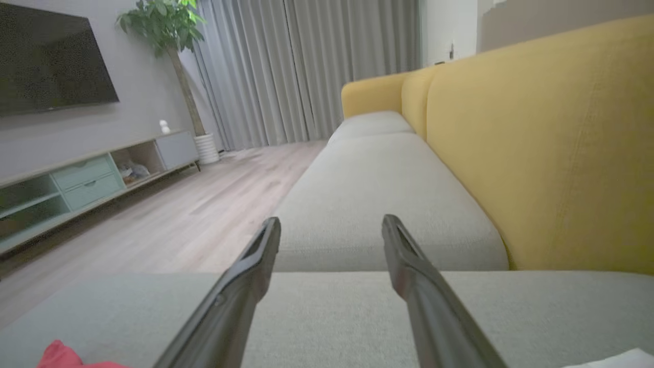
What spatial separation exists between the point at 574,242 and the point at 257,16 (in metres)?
3.96

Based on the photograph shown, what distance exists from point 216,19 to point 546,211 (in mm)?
4192

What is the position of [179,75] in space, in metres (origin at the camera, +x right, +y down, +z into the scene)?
(-1.740, -1.524, 2.920)

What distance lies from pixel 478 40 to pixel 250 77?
119.11 inches

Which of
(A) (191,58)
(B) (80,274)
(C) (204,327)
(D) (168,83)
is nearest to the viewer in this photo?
(C) (204,327)

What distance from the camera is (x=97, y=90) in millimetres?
2127

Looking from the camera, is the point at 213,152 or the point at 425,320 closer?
the point at 425,320

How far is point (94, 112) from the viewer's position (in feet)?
7.11

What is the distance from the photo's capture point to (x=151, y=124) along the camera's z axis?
2711 mm

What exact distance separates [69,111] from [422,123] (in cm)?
275.2

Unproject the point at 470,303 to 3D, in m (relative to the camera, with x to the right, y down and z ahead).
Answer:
(0.177, 0.122, 0.308)

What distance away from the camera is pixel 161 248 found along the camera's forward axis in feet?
4.54

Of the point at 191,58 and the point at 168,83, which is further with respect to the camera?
the point at 191,58

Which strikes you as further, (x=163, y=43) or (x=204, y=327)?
(x=163, y=43)

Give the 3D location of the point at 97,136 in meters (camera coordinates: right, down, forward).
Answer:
(-2.057, -0.607, 2.183)

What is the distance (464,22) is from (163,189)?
2.86 meters

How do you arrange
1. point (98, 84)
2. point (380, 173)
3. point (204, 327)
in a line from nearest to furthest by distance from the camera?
point (204, 327), point (380, 173), point (98, 84)

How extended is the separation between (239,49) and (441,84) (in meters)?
3.27

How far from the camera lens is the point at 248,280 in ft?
0.26

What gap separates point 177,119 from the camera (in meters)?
3.04

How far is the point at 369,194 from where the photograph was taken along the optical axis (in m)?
0.68

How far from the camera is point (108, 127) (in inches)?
89.62

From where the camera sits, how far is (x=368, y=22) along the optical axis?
3.04 m
